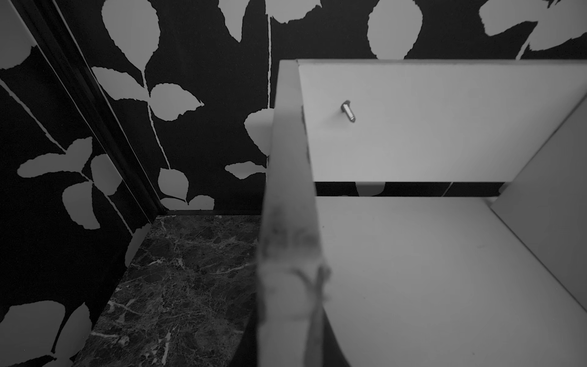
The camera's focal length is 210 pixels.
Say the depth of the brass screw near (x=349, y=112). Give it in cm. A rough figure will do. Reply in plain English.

It's about 13 cm away.

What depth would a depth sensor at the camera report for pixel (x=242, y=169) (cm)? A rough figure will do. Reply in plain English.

It's 47 cm away.

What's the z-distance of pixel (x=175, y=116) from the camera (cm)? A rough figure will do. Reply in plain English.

39 cm or so.

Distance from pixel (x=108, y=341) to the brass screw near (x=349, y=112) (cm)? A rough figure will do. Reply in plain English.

47 cm

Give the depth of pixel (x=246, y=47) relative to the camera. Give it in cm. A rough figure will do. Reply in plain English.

Roughly 32 cm.

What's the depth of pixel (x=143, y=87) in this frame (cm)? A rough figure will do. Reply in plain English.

36 cm, roughly.

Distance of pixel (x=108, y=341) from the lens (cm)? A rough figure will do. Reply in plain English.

The depth is 32 cm.

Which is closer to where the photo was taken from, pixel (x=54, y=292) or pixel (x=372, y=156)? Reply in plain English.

The nearer one is pixel (x=372, y=156).

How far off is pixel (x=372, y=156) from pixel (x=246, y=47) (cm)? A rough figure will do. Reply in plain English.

I'd say 27 cm.

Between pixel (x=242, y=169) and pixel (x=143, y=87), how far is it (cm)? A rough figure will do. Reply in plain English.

~22 cm

